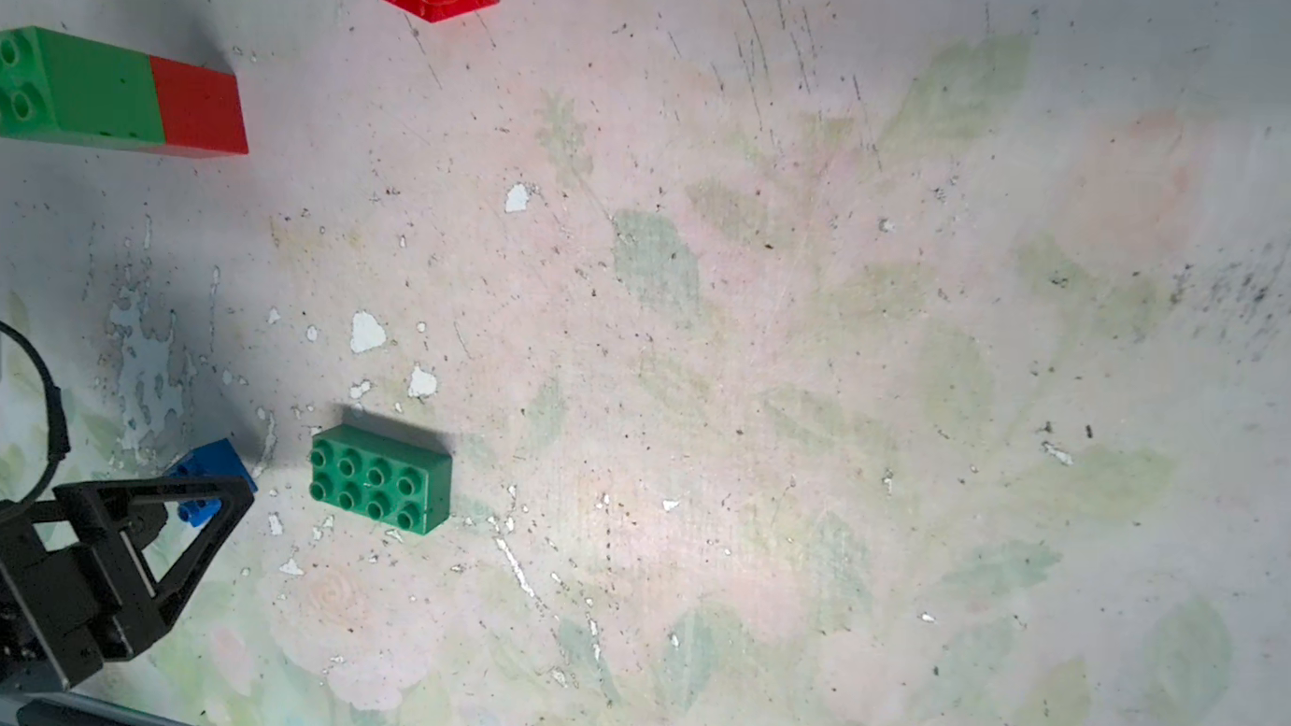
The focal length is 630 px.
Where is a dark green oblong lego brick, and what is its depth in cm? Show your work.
Location: (68, 91)
Opposite edges: (61, 142), (72, 35)
Span in the image = sqrt((72 - 61)^2 + (142 - 35)^2) = 108 px
Physical span: about 3.7 cm
Depth = focal length * physical span / span in the image = 630 * 3.7 / 108 = 21.6 cm
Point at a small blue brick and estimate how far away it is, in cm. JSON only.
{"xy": [224, 457], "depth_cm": 33.6}
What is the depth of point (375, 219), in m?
0.286
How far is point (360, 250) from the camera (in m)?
0.293
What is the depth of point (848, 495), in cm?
25.6
